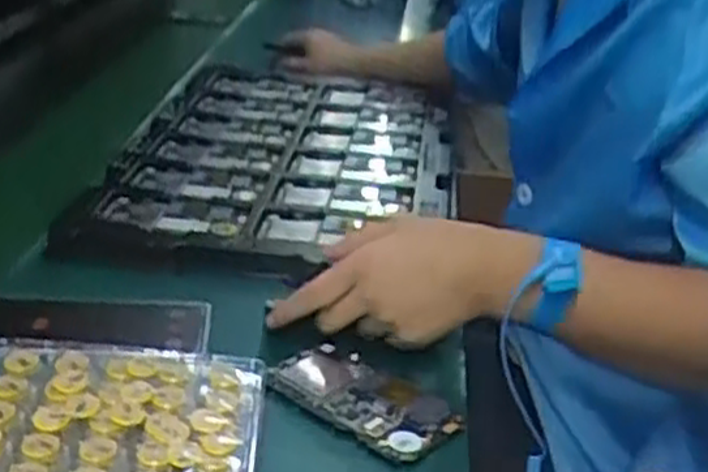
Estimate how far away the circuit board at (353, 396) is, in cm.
58.9
